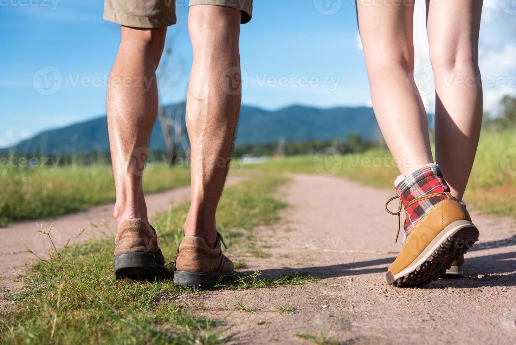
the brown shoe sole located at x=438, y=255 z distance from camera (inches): 31.7
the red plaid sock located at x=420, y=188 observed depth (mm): 859
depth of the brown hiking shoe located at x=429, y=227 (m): 0.818
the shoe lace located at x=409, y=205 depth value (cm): 87.6
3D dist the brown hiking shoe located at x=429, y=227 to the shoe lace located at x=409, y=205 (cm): 6.7
